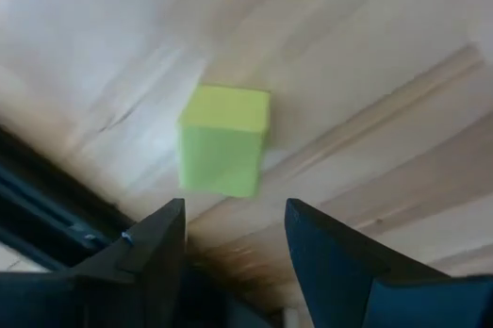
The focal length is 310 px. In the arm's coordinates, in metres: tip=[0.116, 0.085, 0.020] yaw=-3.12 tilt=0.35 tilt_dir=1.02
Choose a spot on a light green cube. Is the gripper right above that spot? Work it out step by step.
Light green cube: pixel (224, 140)
Where the gripper would land: (246, 181)
Gap right in the picture ≈ -0.009 m
Gap up in the picture ≈ 0.019 m
Picture right, in the arm's axes = (cos(yaw), sin(yaw)) = (cos(-3.12), sin(-3.12)) = (-1.000, -0.022)
Picture up, in the arm's axes = (-sin(yaw), cos(yaw)) = (0.022, -1.000)
Move = gap right × picture right + gap up × picture up = -0.009 × (-1.000, -0.022) + 0.019 × (0.022, -1.000) = (0.009, -0.019) m
Goal = tip + move = (0.116, 0.085) + (0.009, -0.019) = (0.125, 0.066) m
Length of the move = √(0.009² + (-0.019)²) = 0.021 m
Lined up (within 0.02 m)? 0.021 ≥ 0.02, so no
